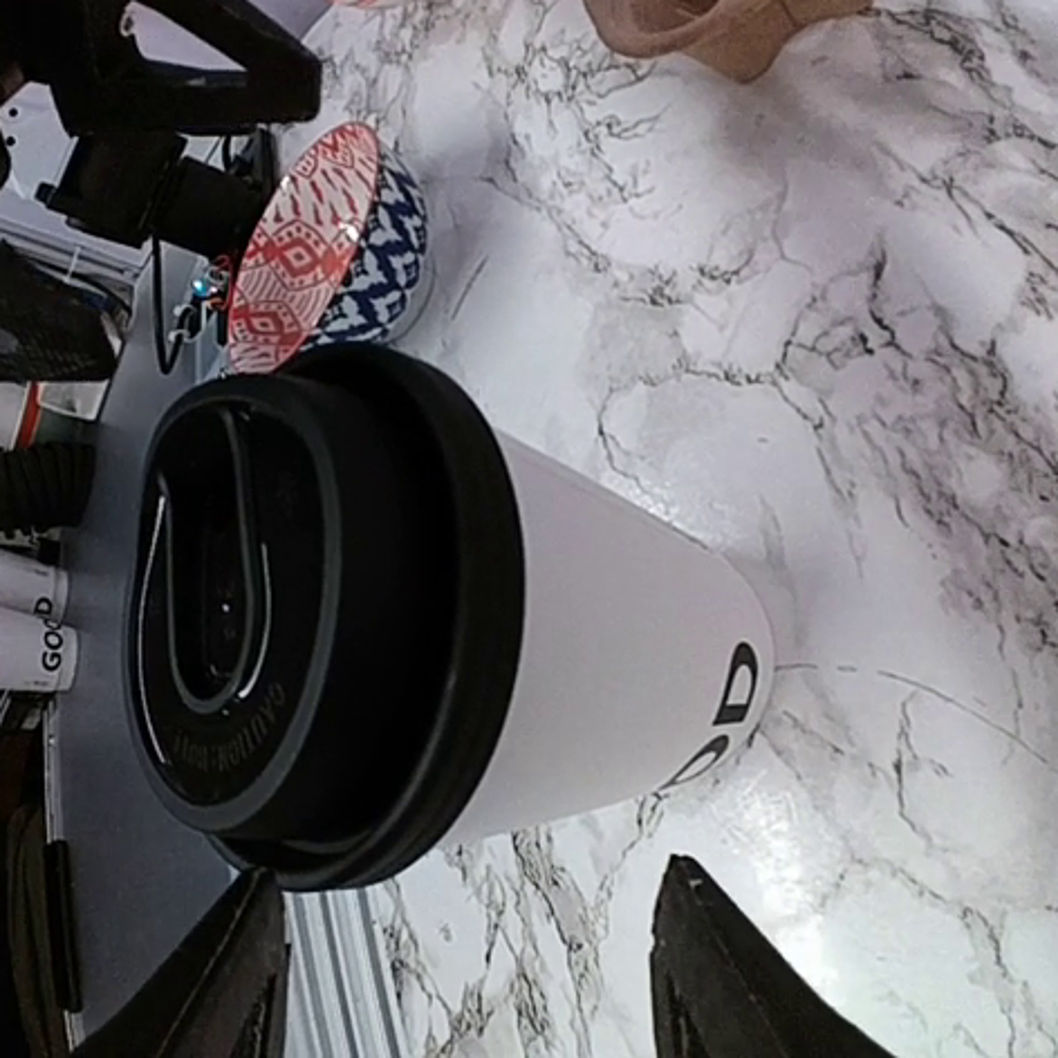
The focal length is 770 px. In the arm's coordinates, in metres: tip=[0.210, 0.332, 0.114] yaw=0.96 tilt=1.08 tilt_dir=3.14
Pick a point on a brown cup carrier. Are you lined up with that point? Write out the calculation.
Brown cup carrier: at (731, 25)
Going straight down, the gripper lands at: (789, 838)
Gap right in the image ≈ 0.045 m, after correcting for the viewing angle (in raw pixels, the point is left of the landing spot)
Gap up in the image ≈ 0.197 m
Image right, in the arm's axes = (cos(yaw), sin(yaw)) = (cos(0.96), sin(0.96)) = (0.574, 0.819)
Image up, in the arm's axes = (-sin(yaw), cos(yaw)) = (-0.819, 0.574)
Move = gap right × image right + gap up × image up = 0.045 × (0.574, 0.819) + 0.197 × (-0.819, 0.574) = (-0.136, 0.150) m
Goal = tip + move = (0.210, 0.332) + (-0.136, 0.150) = (0.074, 0.482) m
Distance to move = √((-0.136)² + 0.150²) = 0.202 m
Lined up (within 0.02 m)? 0.202 ≥ 0.02, so no
